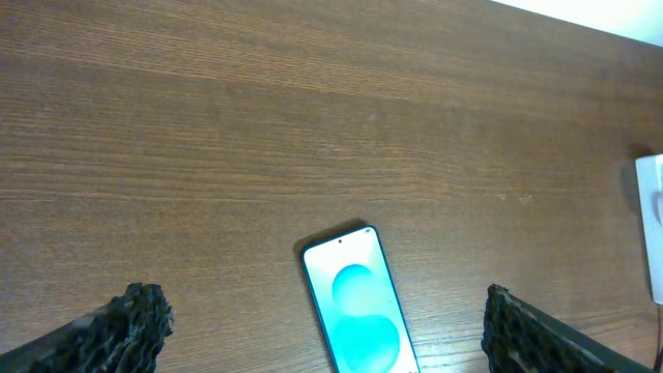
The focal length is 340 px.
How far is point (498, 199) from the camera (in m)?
0.384
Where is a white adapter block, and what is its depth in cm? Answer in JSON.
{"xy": [647, 164], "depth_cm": 47.4}
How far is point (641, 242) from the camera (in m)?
0.468
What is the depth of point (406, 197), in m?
0.340
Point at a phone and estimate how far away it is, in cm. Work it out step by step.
Position in the image: (344, 262)
Edges: (320, 321), (396, 297)
Span in the image = sqrt((396 - 320)^2 + (321 - 297)^2) = 80 px
Physical span ≈ 7.4 cm
Depth = focal length * physical span / span in the image = 340 * 7.4 / 80 = 31.4 cm
